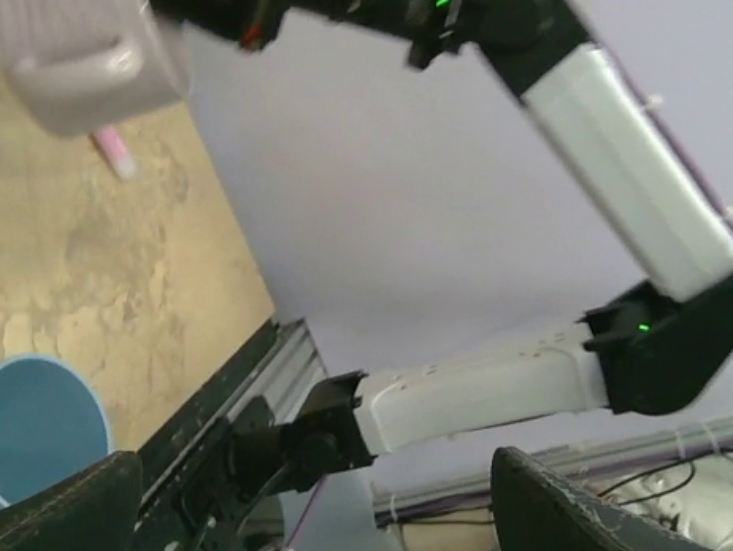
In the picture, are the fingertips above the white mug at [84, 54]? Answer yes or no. No.
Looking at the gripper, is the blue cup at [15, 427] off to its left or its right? The blue cup at [15, 427]? left.
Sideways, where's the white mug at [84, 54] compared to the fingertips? My estimate is 12.5 cm to the left.
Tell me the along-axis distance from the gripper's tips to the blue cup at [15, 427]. The blue cup at [15, 427]: 10.7 cm.
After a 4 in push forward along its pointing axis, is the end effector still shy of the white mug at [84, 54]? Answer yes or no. yes
